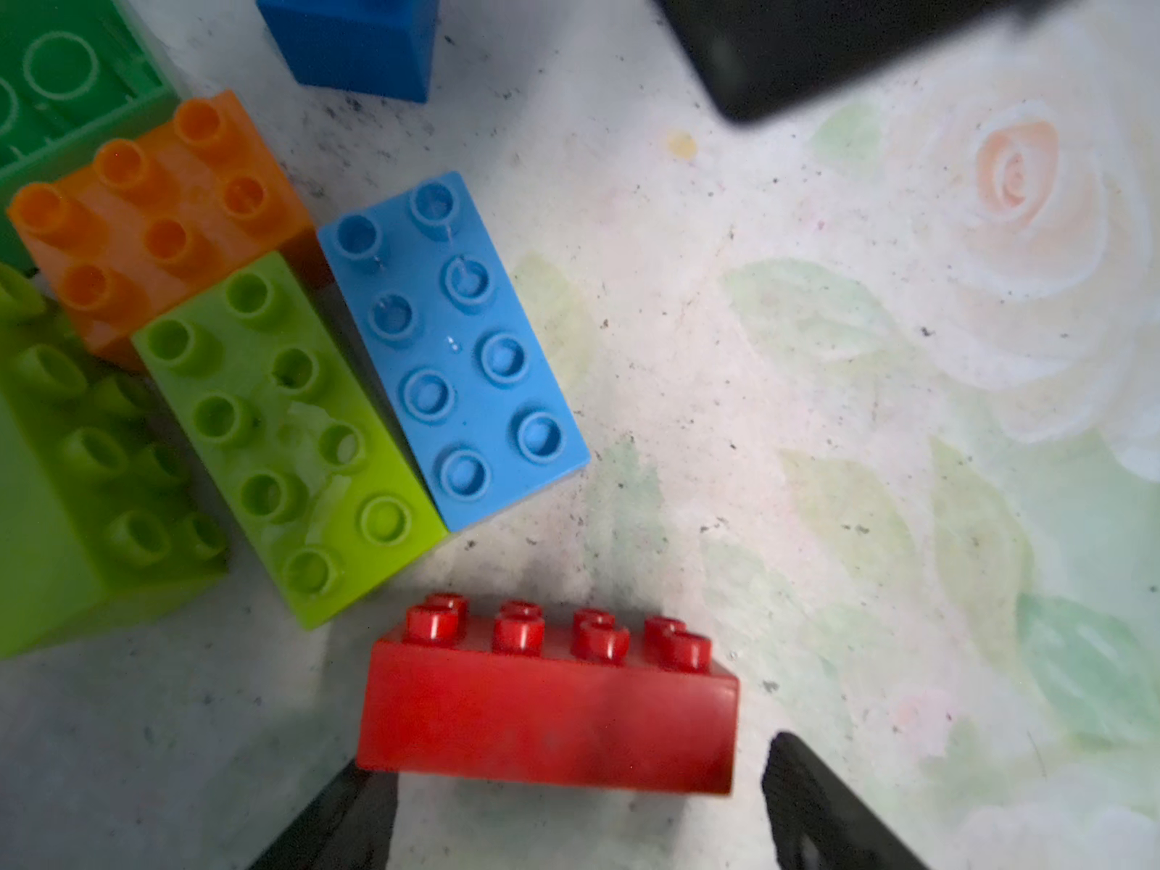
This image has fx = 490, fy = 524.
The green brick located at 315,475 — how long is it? Looks like 5.9 centimetres.
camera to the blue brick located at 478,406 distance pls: About 9.2 centimetres from the camera.
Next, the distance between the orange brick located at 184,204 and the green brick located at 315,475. About 5.4 centimetres apart.
